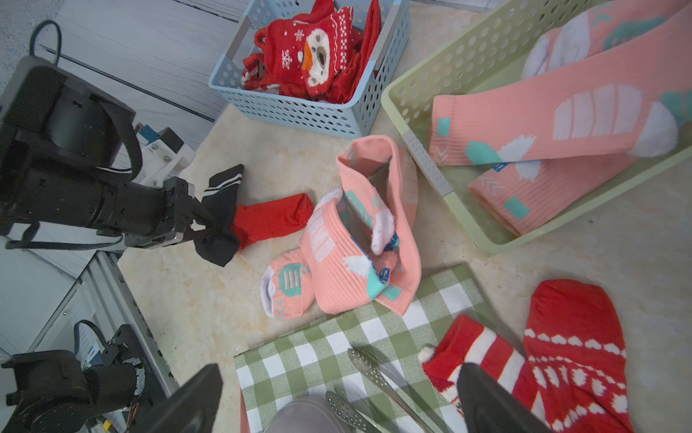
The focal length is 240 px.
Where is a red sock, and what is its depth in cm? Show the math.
Pixel: (277, 218)
Edges: (267, 202), (278, 236)
Size in pixels = √((278 - 267)² + (236 - 202)²) = 36 px
Actual size ≈ 5.6 cm
Distance = focal length × actual size / size in pixels = 240 × 5.6 / 36 = 37.3 cm
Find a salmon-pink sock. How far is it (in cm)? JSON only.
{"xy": [604, 105], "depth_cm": 21.7}
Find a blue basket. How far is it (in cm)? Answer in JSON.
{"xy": [347, 119], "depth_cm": 32.3}
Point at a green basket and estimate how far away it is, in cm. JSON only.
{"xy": [479, 64], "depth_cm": 29.1}
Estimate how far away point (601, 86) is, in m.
0.22
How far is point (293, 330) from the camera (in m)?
0.31
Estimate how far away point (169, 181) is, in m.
0.29
